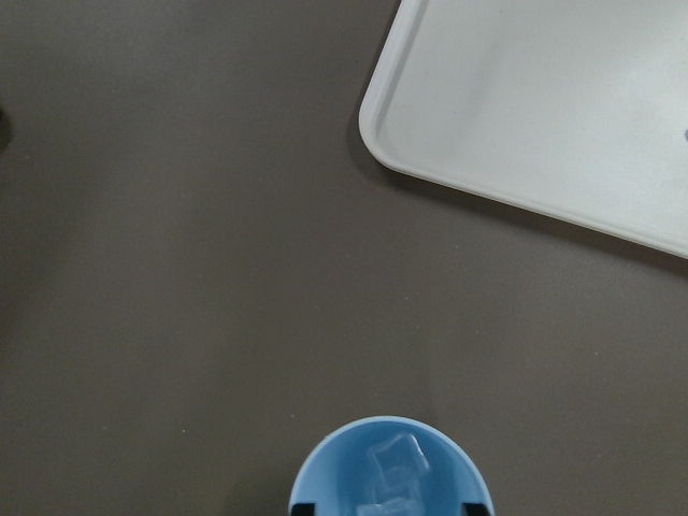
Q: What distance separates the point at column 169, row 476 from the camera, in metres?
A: about 0.270m
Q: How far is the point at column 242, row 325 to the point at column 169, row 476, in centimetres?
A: about 9.0cm
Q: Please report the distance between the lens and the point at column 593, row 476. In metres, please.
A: about 0.256m
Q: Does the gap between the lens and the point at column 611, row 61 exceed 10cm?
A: yes
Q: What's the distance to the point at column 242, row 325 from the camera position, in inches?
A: about 11.3in
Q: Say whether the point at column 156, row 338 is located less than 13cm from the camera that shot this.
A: no
